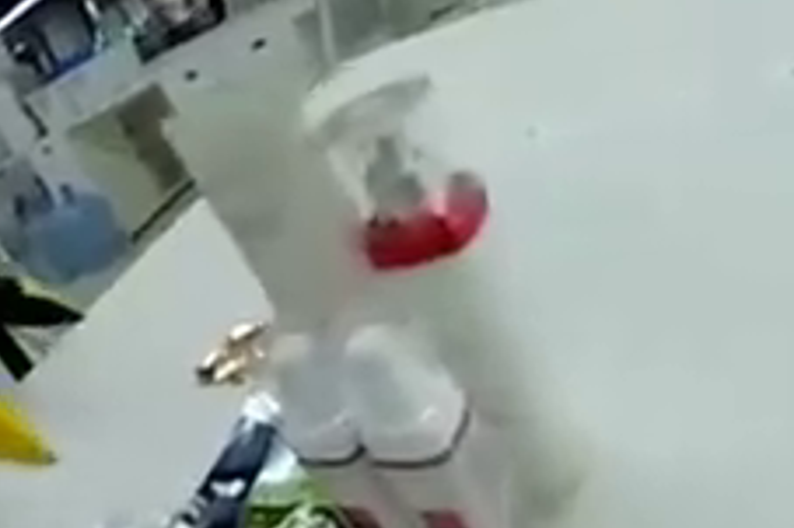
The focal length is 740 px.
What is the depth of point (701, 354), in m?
0.30
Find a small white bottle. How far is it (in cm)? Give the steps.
Position in the image: (442, 473)
Edges: (386, 489), (491, 440)
Span in the image = sqrt((491 - 386)**2 + (489 - 440)**2) = 116 px
True span ~ 3.5 cm
Depth = focal length * true span / span in the image = 740 * 3.5 / 116 = 22.3 cm
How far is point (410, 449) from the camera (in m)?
0.21
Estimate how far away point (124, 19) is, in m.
4.82
